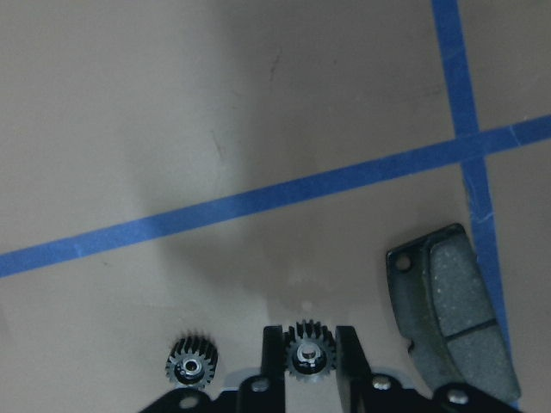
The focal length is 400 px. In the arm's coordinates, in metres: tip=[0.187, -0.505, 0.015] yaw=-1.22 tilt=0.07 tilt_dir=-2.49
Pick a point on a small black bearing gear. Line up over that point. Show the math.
Small black bearing gear: at (305, 352)
Where the gripper would land: (308, 351)
Error right in the picture ~ -0.002 m
Error up in the picture ~ 0.004 m
Picture right, in the arm's axes = (cos(yaw), sin(yaw)) = (cos(-1.22), sin(-1.22)) = (0.344, -0.939)
Picture up, in the arm's axes = (-sin(yaw), cos(yaw)) = (0.939, 0.344)
Move = error right * picture right + error up * picture up = -0.002 * (0.344, -0.939) + 0.004 * (0.939, 0.344) = (0.003, 0.003) m
Goal = tip + move = (0.187, -0.505) + (0.003, 0.003) = (0.190, -0.502) m
Length of the move = sqrt(0.003**2 + 0.003**2) = 0.004 m
Lined up before the move (within 0.02 m)? 0.004 < 0.02, so yes
